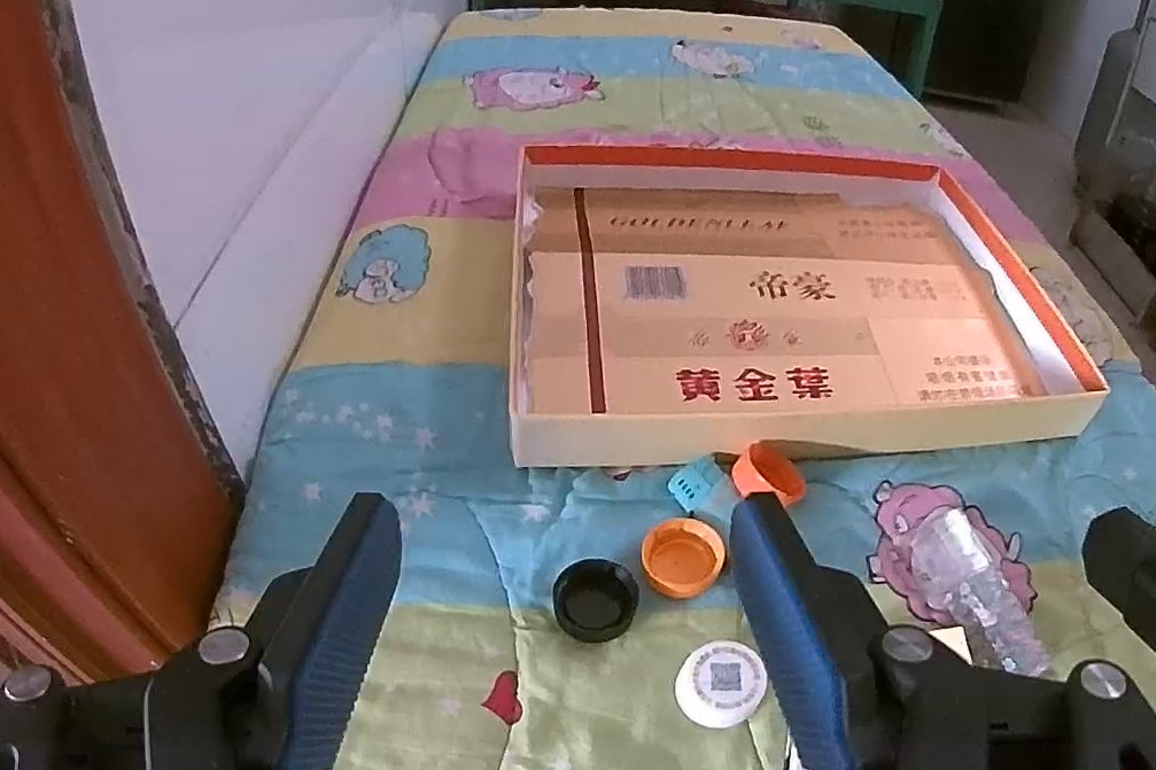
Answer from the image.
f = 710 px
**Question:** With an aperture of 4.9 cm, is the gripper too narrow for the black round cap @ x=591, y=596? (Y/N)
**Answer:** N

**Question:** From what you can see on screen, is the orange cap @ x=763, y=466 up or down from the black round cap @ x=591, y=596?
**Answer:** up

